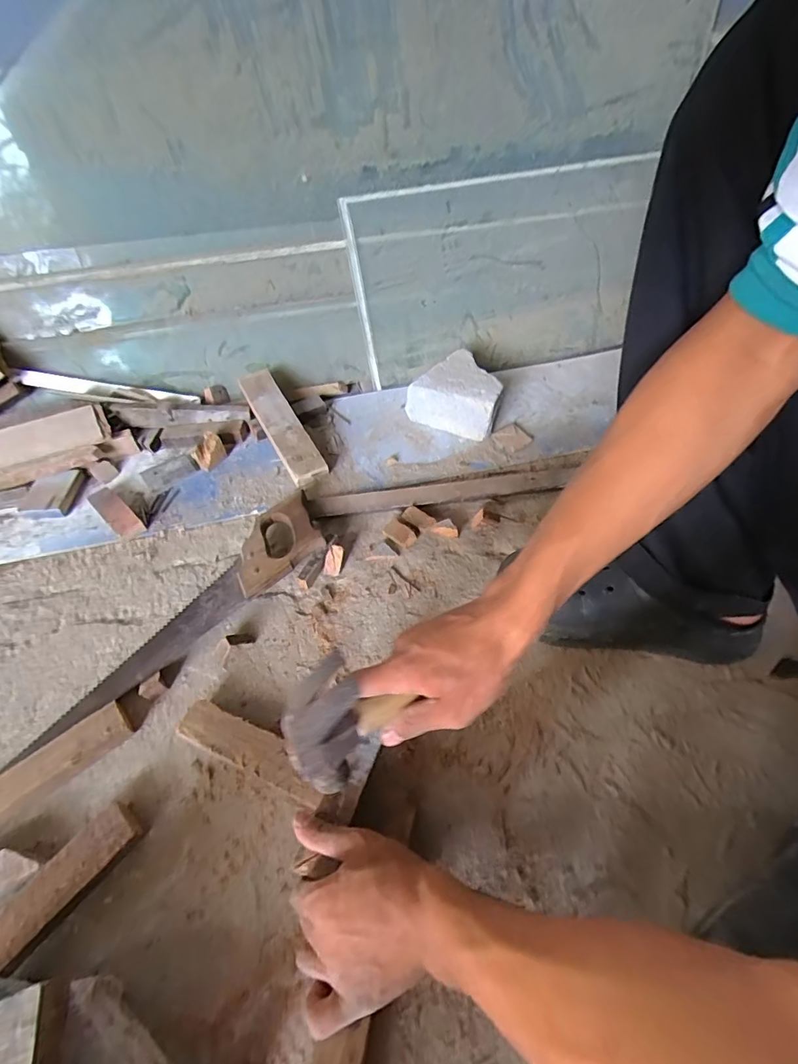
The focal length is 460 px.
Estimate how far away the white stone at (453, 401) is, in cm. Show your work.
Edge pixels: (409, 385), (496, 413)
Physical span ≈ 14.4 cm
Apparent span = √((496 − 409)² + (413 − 385)²) = 91 px
Depth = focal length × physical span / apparent span = 460 × 14.4 / 91 = 72.8 cm
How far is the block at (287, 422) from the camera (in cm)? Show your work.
Edge pixels: (247, 374), (313, 482)
Physical span ≈ 18.9 cm
Apparent span = √((313 − 247)² + (482 − 374)²) = 127 px
Depth = focal length × physical span / apparent span = 460 × 18.9 / 127 = 68.5 cm
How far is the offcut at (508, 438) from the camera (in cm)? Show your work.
Edge pixels: (498, 447), (524, 429)
Physical span ≈ 4.9 cm
Apparent span = √((524 − 498)² + (447 − 429)²) = 32 px
Depth = focal length × physical span / apparent span = 460 × 4.9 / 32 = 70.4 cm
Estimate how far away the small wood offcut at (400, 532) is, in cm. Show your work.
Edge pixels: (388, 522), (410, 546)
Physical span ≈ 4.3 cm
Apparent span = √((410 − 388)² + (546 − 522)²) = 33 px
Depth = focal length × physical span / apparent span = 460 × 4.3 / 33 = 59.9 cm
